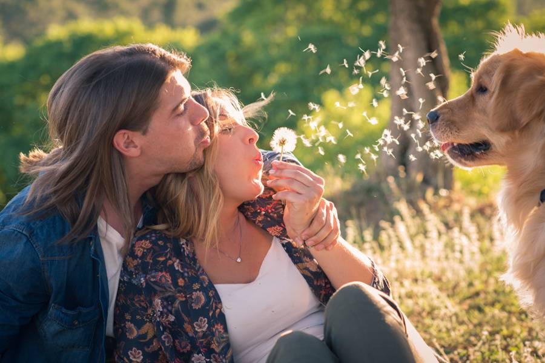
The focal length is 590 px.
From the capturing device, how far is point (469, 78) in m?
18.0

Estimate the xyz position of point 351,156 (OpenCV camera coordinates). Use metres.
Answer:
(1.75, -0.54, 13.14)

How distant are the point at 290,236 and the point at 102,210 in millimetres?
896

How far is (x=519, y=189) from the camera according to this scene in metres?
3.01

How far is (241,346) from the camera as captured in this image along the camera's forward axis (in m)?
2.79

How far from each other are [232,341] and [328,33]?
21721 millimetres

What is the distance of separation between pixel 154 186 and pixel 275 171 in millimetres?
746

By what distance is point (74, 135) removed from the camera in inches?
111

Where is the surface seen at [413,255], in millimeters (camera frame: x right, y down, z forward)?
(1324, 692, 5586)

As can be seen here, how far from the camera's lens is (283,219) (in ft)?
9.41

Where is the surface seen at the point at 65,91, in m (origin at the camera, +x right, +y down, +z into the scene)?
(-0.98, -0.43, 2.80)

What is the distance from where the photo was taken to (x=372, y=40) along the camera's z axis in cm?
2459

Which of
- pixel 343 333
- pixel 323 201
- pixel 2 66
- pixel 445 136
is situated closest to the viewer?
pixel 343 333

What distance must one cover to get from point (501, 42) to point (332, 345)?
194 centimetres

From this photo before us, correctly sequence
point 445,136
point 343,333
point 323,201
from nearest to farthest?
point 343,333
point 323,201
point 445,136

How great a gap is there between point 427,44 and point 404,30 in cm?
34

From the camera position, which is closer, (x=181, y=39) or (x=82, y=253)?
(x=82, y=253)

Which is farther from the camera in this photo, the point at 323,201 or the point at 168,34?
the point at 168,34

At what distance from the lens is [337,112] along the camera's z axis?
13.5 m

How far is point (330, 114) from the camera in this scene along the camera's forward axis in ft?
42.7

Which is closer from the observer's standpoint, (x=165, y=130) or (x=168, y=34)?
(x=165, y=130)

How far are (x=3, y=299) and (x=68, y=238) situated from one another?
0.36 meters

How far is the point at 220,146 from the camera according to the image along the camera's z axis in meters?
2.93
